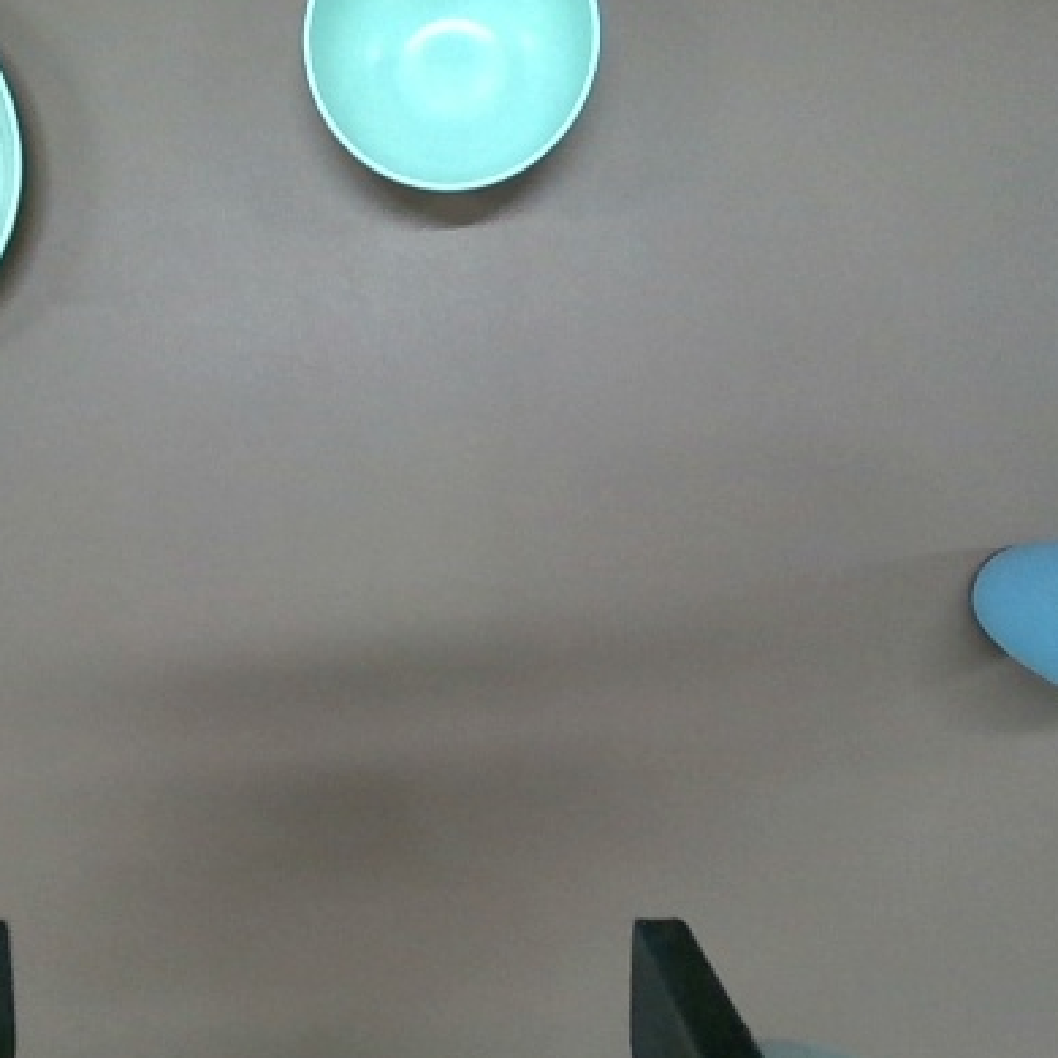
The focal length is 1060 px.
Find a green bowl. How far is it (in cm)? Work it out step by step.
Pixel: (451, 17)
Edge pixels: (305, 37), (598, 37)
Span in the image = 598 - 305 = 293 px
Physical span ≈ 13.6 cm
Depth = focal length * physical span / span in the image = 1060 * 13.6 / 293 = 49.2 cm
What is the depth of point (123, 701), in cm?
56.8
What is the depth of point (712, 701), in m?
0.565
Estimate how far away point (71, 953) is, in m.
0.587
